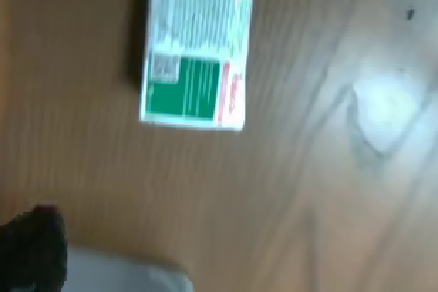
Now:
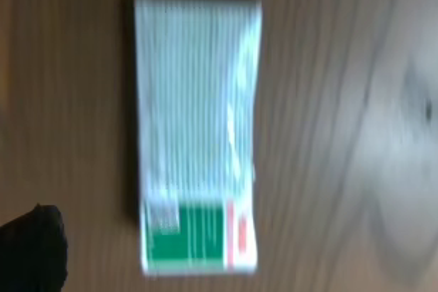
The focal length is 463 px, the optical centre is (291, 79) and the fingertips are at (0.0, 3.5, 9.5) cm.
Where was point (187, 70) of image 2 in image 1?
out of view
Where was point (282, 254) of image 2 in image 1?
[264, 131]
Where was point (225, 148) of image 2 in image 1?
[229, 12]
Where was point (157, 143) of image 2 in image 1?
out of view
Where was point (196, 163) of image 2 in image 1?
[201, 22]
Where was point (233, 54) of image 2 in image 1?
out of view
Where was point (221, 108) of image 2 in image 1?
out of view
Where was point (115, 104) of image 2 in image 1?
out of view
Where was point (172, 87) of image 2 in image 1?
out of view
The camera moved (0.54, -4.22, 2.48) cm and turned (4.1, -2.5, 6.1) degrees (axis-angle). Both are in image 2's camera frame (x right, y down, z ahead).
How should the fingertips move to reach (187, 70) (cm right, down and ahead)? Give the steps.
Match in image 1: out of view, so can't triangulate
Estimated depth ≈ 18.2 cm
Right of the camera = (x - centre x) * depth / focal length = (187 - 291) * 18.2 / 463 = -4.1 cm
Down from the camera = (y - centre y) * depth / focal length = (70 - 79) * 18.2 / 463 = -0.4 cm
Offset = (right, down, depth) - fingertips = (-4.1, -0.4, 18.2) - (0.0, 3.5, 9.5) = (-4.1, -3.9, 8.7) cm
Between the fingers? no
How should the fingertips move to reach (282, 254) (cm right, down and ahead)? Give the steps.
Match in image 1: (264, 131)
Lens distortion: small
Corrected for the turn = (264, 131) rotated by (-4.1, 2.5, -6.1) degrees = (292, 166)
Parallax in y = 166 - 254 = -88 px
Pixels from centre = 166 - 79 = 87 px
Depth = (focal length * move down - pixels from centre * move ahead) / parallax = (463 * (-4.22) - 87 * 2.48) / (-88) = (-1953.86 - 215.76) / (-88) = -2169.62 / (-88) = 24.7 cm
Right of the camera = (x - centre x) * depth / focal length = (282 - 291) * 24.7 / 463 = -0.5 cm
Down from the camera = (y - centre y) * depth / focal length = (254 - 79) * 24.7 / 463 = 9.3 cm
Offset = (right, down, depth) - fingertips = (-0.5, 9.3, 24.7) - (0.0, 3.5, 9.5) = (-0.5, 5.8, 15.2) cm
Between the fingers? no
